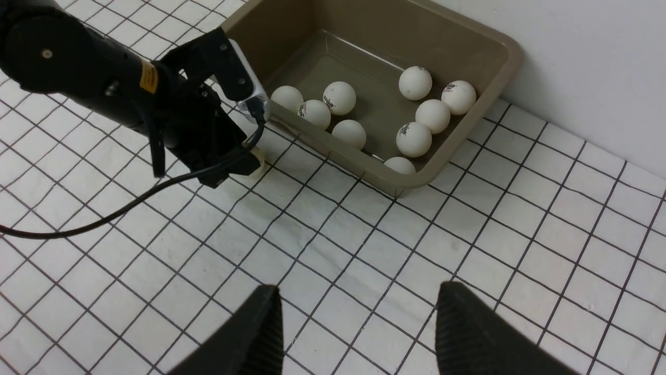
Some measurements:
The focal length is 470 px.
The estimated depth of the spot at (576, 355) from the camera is 44.1 centimetres.
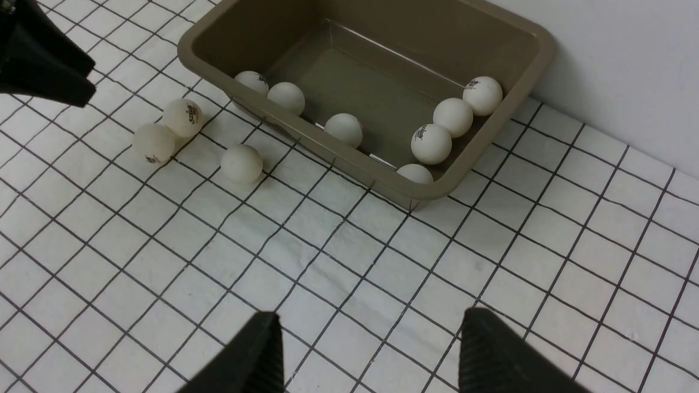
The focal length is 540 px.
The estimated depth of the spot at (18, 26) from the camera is 39.1 centimetres.
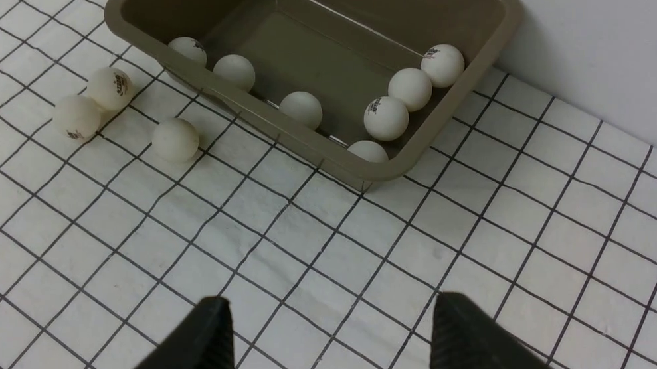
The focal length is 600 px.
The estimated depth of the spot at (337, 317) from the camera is 47.8 centimetres.
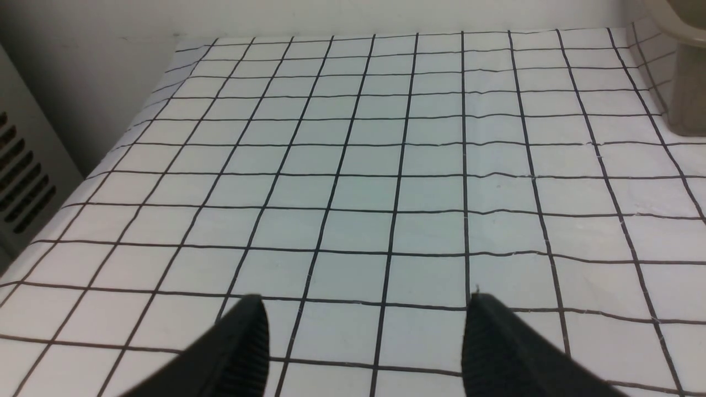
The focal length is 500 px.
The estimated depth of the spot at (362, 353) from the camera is 25.8 centimetres.
